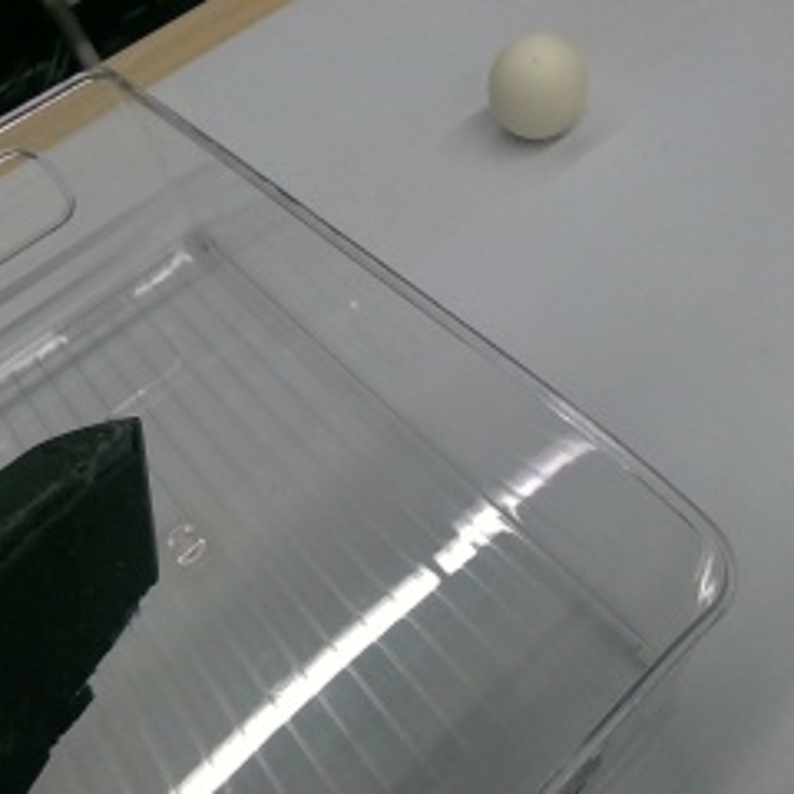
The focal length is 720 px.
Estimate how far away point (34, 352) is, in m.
0.289
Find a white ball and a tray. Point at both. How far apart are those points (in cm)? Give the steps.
White ball: at (540, 64), depth: about 28.0 cm
Tray: at (441, 587), depth: about 20.7 cm
Difference across the image: about 18.9 cm
Depth difference = 28.0 - 20.7 = 7.3 cm
Distance = sqrt(difference across the image^2 + depth difference^2) = sqrt(18.9^2 + 7.3^2) = 20.3 cm
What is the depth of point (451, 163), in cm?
31.2
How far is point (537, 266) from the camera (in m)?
0.272
